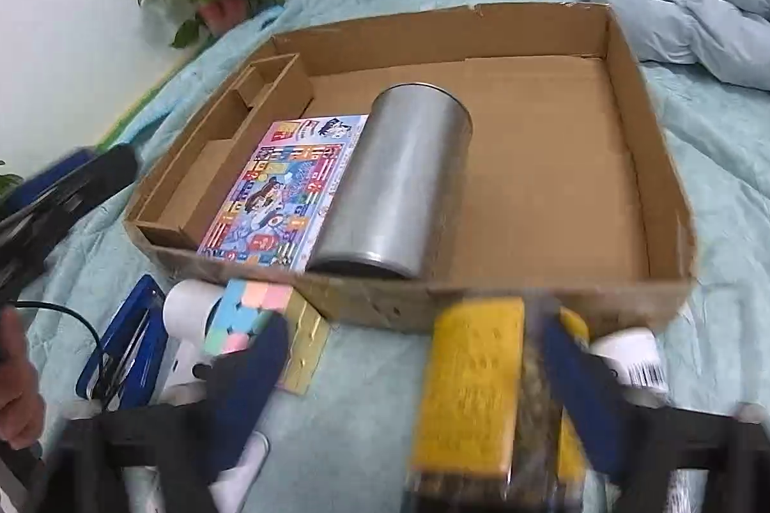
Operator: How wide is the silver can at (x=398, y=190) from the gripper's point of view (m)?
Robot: About 0.072 m.
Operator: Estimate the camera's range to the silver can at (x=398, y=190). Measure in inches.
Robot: About 8.9 in.
